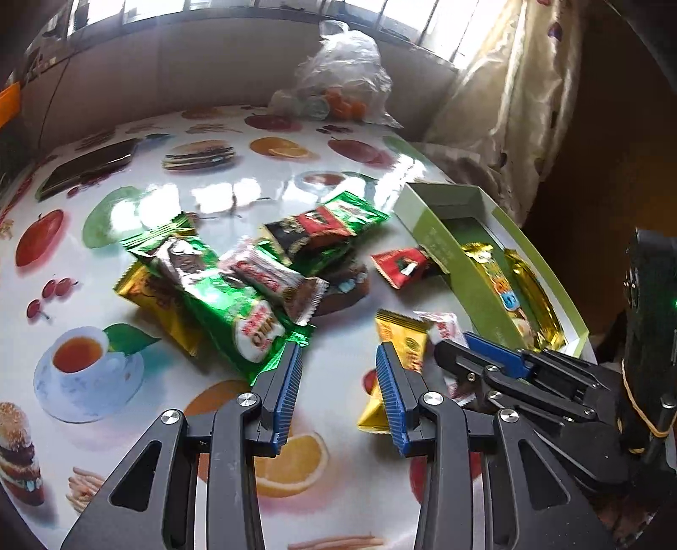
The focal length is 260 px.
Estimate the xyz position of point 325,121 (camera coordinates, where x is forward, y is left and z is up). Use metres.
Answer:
(0.409, 0.021, 0.297)

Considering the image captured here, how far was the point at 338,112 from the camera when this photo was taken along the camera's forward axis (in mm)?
408

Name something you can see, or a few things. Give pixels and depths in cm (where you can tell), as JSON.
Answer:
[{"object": "dark phone", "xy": [88, 167]}, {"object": "green Milo packet", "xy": [241, 322], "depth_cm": 13.4}, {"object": "clear plastic bag", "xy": [343, 77]}, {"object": "curtain", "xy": [507, 105], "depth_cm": 42.7}]

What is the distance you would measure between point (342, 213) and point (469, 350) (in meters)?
0.15

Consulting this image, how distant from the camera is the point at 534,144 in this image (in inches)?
18.04

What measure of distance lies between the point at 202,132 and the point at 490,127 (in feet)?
2.38

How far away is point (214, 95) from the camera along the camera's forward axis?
36.9cm

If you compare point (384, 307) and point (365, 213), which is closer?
point (384, 307)

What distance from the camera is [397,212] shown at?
25.7cm

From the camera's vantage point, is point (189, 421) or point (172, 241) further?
point (172, 241)

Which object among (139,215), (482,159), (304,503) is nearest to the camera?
(304,503)

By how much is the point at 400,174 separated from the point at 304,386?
30.6cm

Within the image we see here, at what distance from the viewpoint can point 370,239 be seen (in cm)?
23.1

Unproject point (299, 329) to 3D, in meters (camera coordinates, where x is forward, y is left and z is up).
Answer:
(0.157, 0.023, -0.028)

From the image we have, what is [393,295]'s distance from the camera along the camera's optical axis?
0.20 m

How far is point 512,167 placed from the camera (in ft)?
1.65

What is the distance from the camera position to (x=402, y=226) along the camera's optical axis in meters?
0.26

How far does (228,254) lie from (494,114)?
0.79 meters
